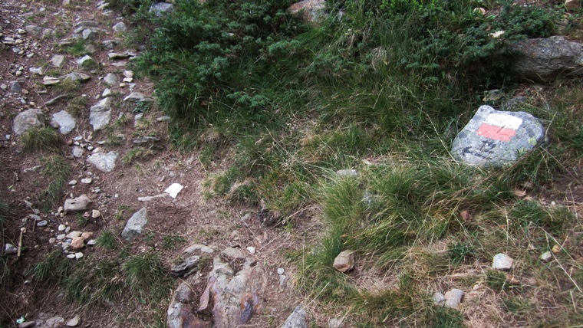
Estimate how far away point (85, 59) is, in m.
5.04
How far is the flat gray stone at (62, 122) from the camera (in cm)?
439.5
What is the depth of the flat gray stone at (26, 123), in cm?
423.4
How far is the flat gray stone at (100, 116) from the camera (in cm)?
446.9
